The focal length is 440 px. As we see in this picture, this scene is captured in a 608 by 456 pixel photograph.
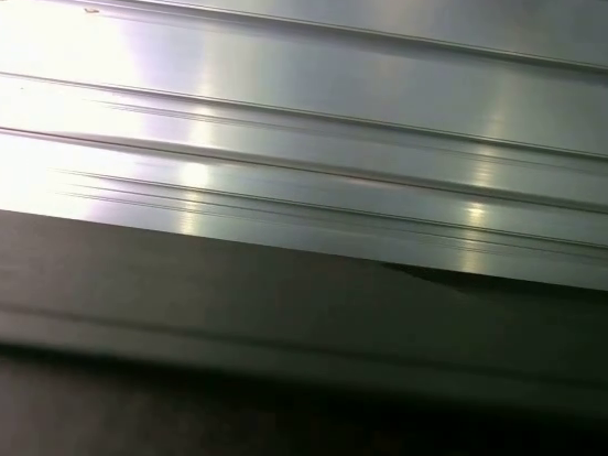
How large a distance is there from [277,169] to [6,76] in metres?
0.14

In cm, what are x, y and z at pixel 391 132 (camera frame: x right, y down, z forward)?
(4.2, -4.6, 20.8)

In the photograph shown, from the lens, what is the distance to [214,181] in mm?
225

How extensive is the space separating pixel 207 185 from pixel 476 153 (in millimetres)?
136

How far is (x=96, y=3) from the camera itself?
0.645 ft

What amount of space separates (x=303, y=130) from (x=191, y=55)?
6.2 cm

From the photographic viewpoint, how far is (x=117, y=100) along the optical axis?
210 millimetres

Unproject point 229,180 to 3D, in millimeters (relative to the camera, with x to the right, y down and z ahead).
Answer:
(-38, -25, 225)

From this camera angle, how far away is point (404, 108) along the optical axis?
0.20 m

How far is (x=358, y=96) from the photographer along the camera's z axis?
0.20 meters

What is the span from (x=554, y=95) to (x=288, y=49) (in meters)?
0.13

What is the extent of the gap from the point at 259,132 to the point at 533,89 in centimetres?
13.0

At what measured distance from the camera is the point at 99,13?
19.8cm

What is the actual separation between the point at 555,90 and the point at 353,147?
0.319 feet

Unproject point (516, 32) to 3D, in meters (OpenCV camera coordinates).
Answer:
(0.095, -0.087, 0.191)

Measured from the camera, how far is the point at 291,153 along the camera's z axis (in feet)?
0.71

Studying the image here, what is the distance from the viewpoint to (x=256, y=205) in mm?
230

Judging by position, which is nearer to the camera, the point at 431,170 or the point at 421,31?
the point at 421,31

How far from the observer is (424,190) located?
0.728 ft
